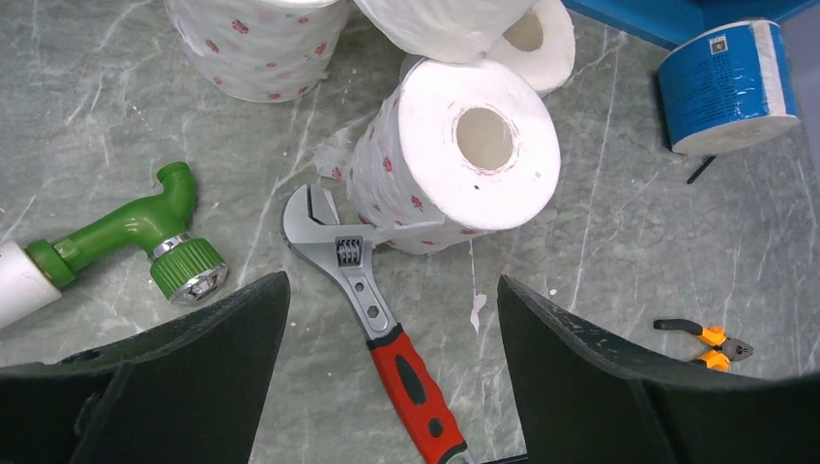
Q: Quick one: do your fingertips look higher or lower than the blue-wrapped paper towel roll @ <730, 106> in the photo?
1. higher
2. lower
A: 2. lower
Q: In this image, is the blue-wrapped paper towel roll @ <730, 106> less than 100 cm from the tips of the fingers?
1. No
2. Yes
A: 2. Yes
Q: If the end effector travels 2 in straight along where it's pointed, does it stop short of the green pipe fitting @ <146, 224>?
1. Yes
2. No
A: 1. Yes
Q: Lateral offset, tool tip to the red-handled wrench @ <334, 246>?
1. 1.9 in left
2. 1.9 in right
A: 1. 1.9 in left
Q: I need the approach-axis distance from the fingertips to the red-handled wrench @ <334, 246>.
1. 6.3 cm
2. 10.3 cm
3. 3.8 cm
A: 2. 10.3 cm
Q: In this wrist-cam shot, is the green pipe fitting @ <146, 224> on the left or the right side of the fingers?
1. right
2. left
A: 2. left
